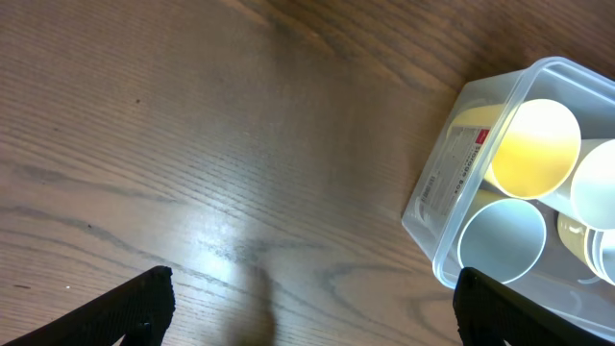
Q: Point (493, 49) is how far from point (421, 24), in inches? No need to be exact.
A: 3 in
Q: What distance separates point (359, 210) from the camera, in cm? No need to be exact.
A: 33 cm from the camera.
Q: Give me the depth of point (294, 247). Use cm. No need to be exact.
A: 33 cm from the camera.
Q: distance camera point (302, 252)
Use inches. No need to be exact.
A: Around 13 in.
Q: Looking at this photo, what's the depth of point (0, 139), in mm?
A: Approximately 271 mm.
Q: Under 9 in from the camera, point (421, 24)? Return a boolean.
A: False
